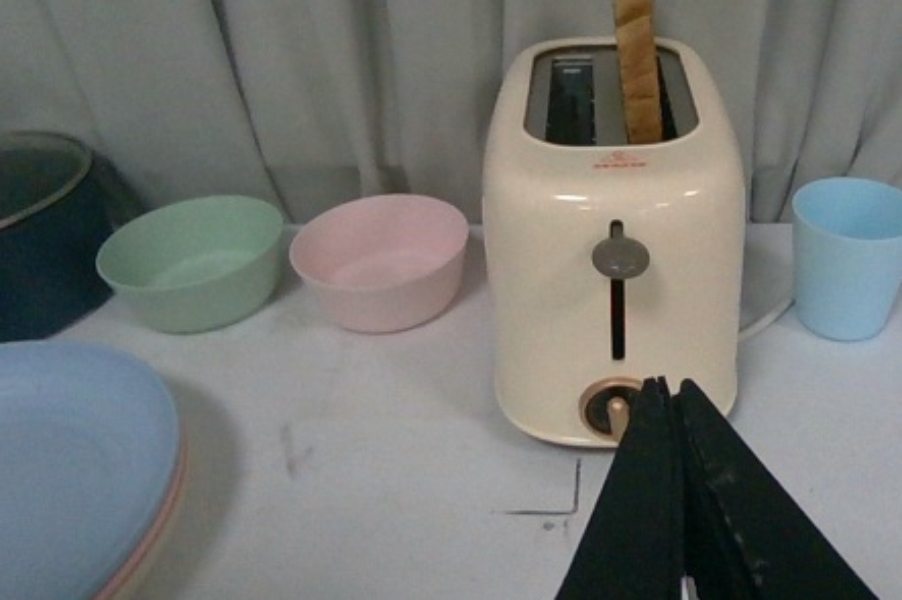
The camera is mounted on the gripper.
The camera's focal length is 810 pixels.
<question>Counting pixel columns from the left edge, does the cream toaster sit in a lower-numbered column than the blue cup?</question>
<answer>Yes</answer>
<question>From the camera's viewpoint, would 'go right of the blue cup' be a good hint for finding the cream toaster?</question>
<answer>No</answer>
